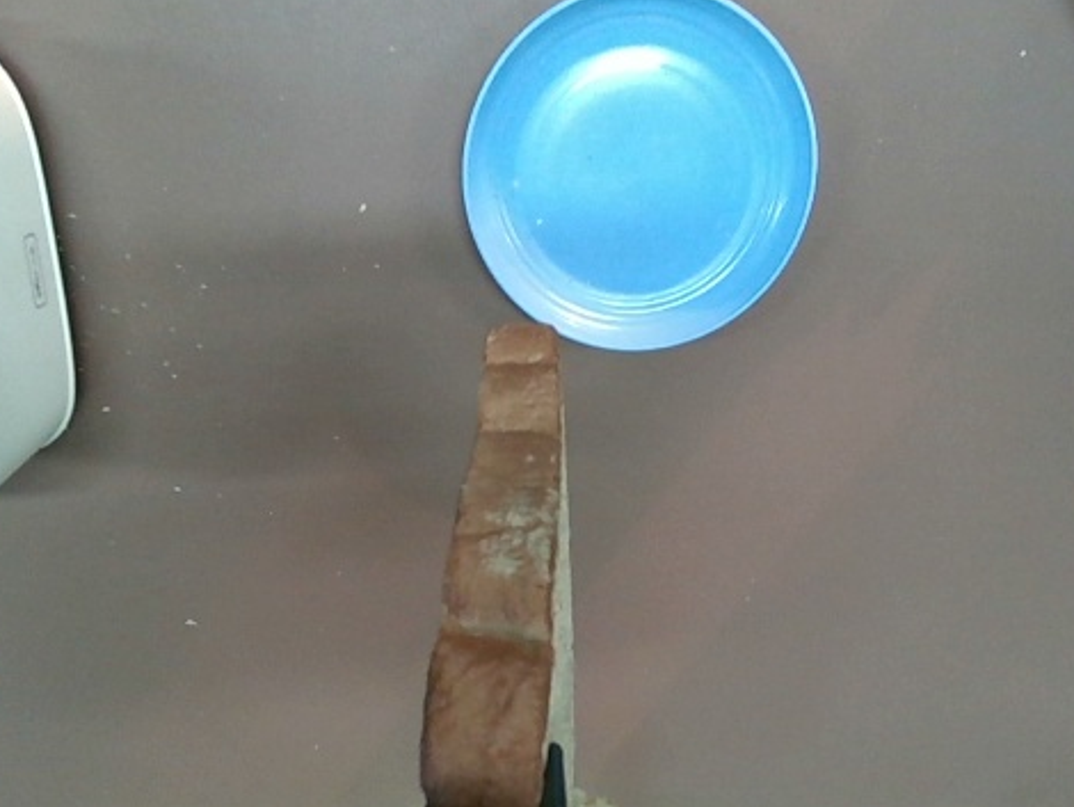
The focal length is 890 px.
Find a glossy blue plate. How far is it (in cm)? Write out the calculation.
Position in the image: (638, 165)
Endpoints: (462, 165), (816, 165)
Size in the image = 816 - 462 = 354 px
Actual size ≈ 19.9 cm
Distance from the camera = focal length * actual size / size in the image = 890 * 19.9 / 354 = 50.0 cm
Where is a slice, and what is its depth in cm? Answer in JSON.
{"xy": [503, 611], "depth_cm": 13.1}
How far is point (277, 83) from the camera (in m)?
0.468
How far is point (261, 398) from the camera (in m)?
0.538
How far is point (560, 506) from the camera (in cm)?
15.0
